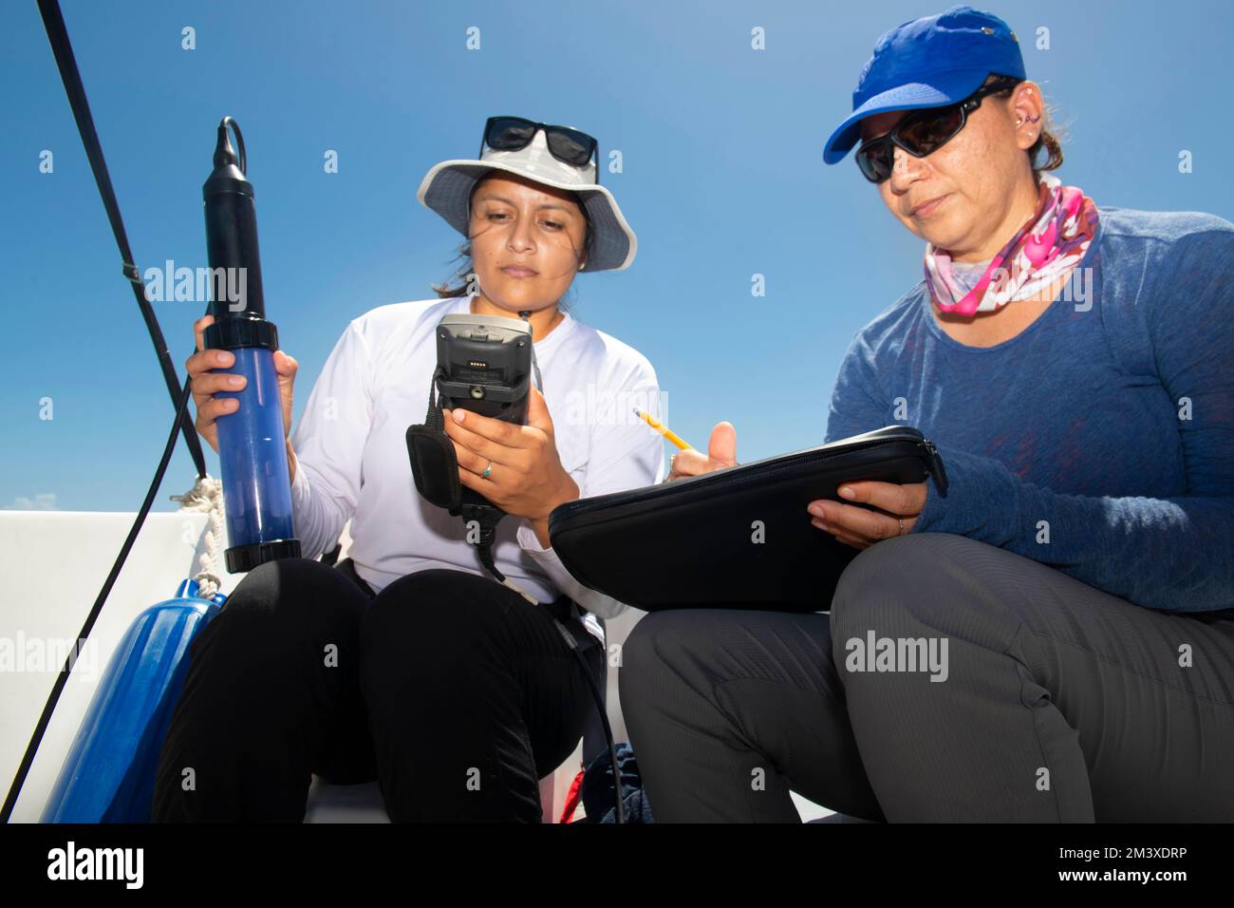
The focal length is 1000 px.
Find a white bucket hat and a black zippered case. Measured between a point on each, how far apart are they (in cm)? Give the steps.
White bucket hat: pixel (542, 171), depth ≈ 132.7 cm
Black zippered case: pixel (735, 529), depth ≈ 95.4 cm
Offset in the image plane ≈ 49.7 cm
Depth offset = 132.7 - 95.4 = 37.3 cm
Total distance = √(offset in the image plane² + depth offset²) = √(49.7² + 37.3²) = 62.1 cm
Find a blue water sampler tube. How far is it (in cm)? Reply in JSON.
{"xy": [253, 361], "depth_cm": 117.1}
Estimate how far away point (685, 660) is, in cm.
101.0
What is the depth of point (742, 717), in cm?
100.3
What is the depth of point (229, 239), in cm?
114.7
